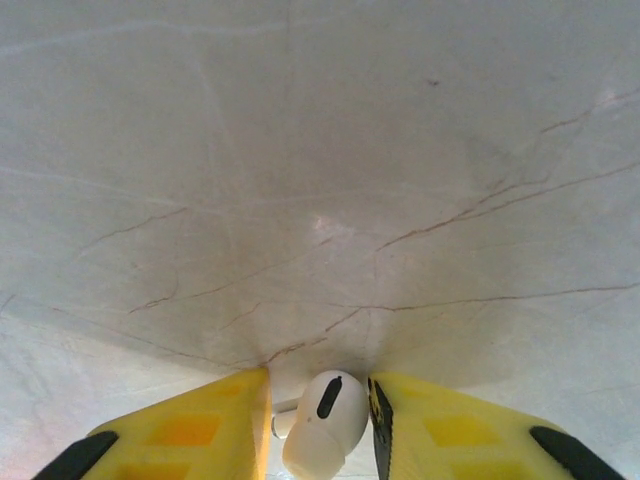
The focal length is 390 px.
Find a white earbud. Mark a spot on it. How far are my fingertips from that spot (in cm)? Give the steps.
Where the fingertips would meet: pixel (321, 389), depth: about 9.3 cm
White earbud: pixel (332, 414), depth: about 8.4 cm
Ahead = object depth - fingertip depth = 8.4 - 9.3 = -0.9 cm
Right of the fingertips: about 0.2 cm
Down from the fingertips: about 0.2 cm
Straight-line distance = sqrt(ahead^2 + right^2 + down^2) = sqrt((-0.9)^2 + 0.2^2 + 0.2^2) = 0.9 cm
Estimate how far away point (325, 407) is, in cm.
8.5
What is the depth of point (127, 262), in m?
0.072
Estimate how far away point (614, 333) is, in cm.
7.3
